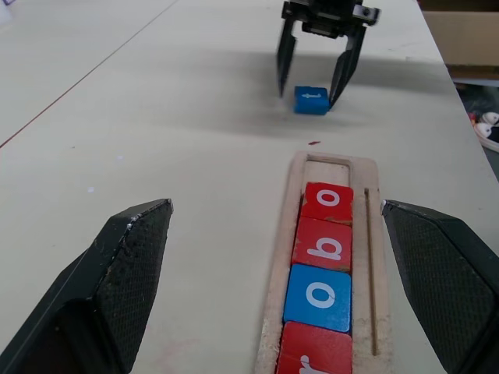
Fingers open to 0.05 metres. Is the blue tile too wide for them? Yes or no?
No.

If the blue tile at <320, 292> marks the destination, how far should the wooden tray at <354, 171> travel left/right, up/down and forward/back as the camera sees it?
Left: 0.038 metres, down: 0.061 metres and back: 0.065 metres.

